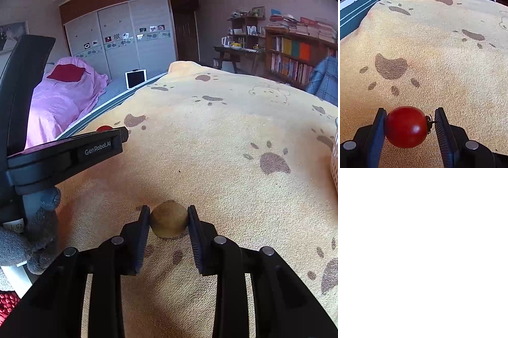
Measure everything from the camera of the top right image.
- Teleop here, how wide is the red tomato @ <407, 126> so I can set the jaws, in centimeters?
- 3.0 centimeters.
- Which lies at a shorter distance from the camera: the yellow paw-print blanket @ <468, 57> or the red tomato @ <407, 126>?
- The red tomato.
